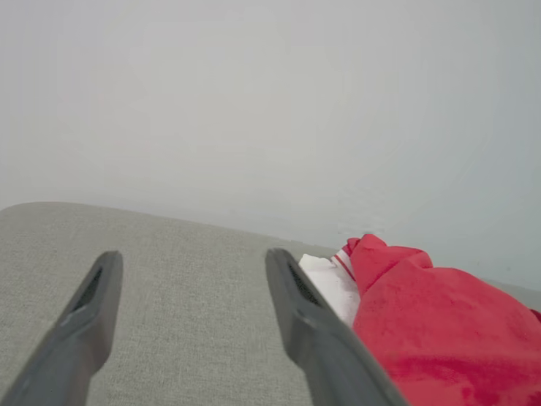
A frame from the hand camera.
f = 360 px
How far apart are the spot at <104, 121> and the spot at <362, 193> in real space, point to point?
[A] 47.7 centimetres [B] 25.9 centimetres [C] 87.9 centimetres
A
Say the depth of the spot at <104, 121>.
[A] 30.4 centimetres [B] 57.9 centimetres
B
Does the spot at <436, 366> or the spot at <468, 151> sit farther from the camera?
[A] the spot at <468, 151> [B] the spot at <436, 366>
A
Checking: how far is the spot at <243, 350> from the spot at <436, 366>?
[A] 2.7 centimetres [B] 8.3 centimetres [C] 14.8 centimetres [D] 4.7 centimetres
C
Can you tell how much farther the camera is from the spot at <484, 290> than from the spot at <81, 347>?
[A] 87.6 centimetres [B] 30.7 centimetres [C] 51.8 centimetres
B
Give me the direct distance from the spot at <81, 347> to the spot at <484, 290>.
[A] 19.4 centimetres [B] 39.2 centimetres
B
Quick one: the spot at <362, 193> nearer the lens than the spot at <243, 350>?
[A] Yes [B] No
B
